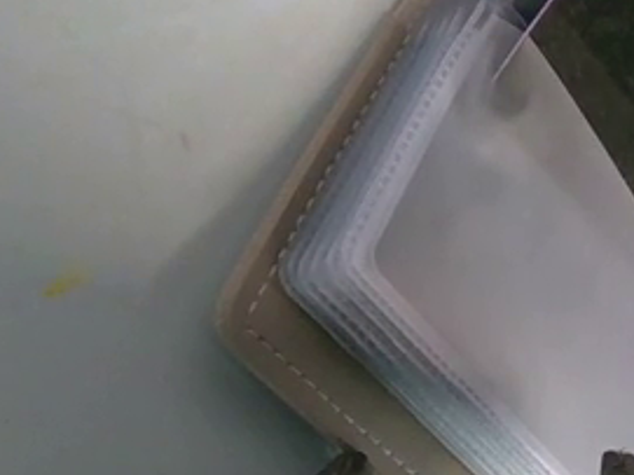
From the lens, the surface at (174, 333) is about 0.134 m away.
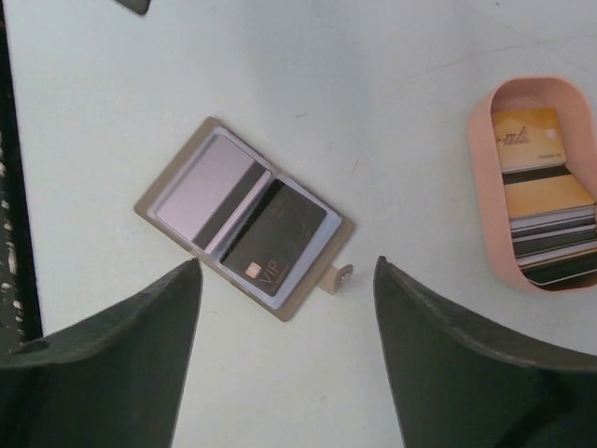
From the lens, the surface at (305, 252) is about 0.334 m away.
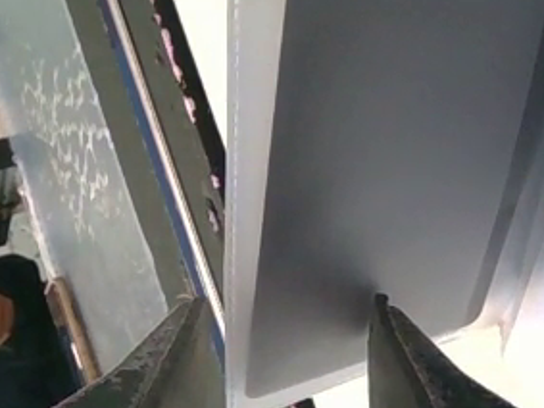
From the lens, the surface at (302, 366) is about 0.147 m away.
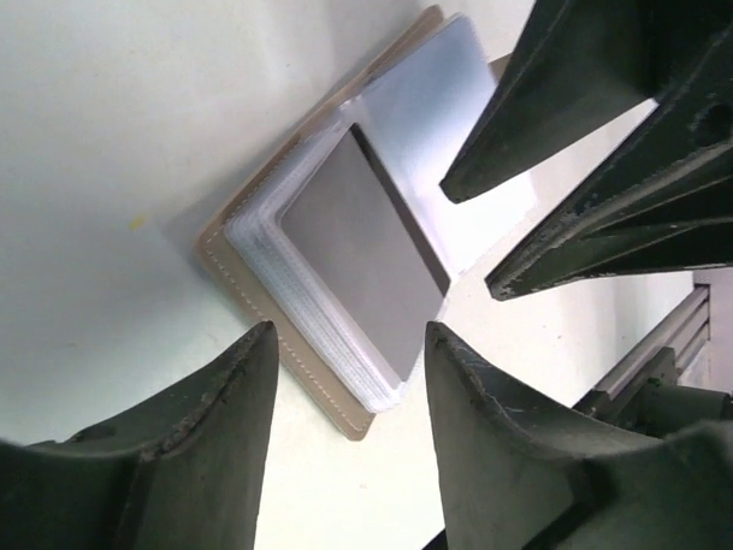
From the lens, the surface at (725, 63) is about 0.107 m away.
